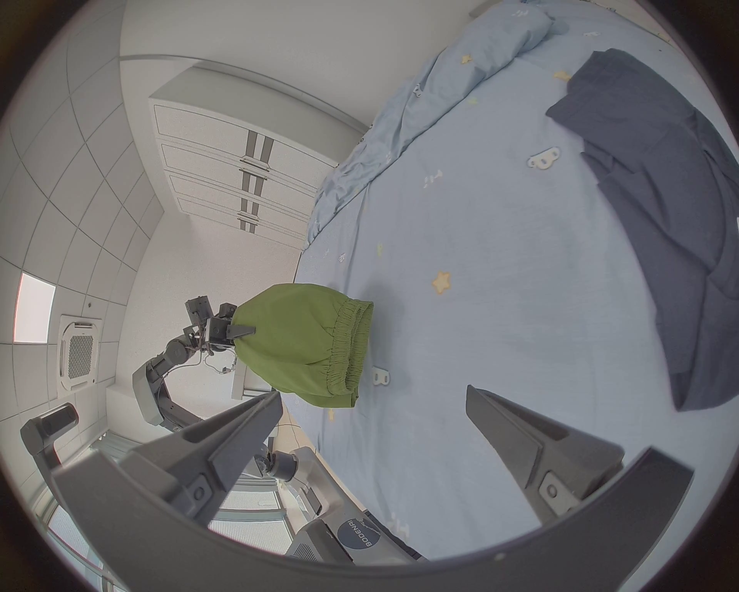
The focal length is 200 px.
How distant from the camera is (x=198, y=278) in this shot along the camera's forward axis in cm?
252.3

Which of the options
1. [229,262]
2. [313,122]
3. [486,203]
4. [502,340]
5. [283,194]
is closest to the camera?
[502,340]

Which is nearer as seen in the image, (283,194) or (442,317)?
(442,317)

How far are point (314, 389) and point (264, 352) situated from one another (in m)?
0.111

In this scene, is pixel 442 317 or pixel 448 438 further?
pixel 442 317

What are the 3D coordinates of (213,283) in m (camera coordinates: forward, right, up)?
(2.514, -2.306, 0.201)

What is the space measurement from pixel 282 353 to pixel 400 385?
20.6cm

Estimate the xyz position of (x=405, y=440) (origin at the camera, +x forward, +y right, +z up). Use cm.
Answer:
(26.1, 5.6, -21.8)

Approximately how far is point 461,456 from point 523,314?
181 millimetres

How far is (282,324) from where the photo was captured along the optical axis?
1.109 feet

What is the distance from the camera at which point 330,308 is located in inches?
14.12

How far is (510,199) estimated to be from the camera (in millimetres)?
219

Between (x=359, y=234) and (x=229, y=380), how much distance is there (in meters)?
3.550

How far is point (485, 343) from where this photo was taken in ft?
0.697

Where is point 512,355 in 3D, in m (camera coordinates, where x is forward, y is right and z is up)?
(0.181, 0.155, -0.062)

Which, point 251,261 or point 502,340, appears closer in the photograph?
point 502,340

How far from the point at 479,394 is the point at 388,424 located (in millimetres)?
279

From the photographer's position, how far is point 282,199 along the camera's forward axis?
1.602 metres

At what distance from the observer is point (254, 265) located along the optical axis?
8.401 feet

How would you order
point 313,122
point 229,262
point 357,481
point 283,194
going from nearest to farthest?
point 357,481, point 313,122, point 283,194, point 229,262

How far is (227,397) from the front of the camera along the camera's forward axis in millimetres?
2703

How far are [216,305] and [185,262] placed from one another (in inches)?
35.97

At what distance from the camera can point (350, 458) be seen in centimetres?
35.1
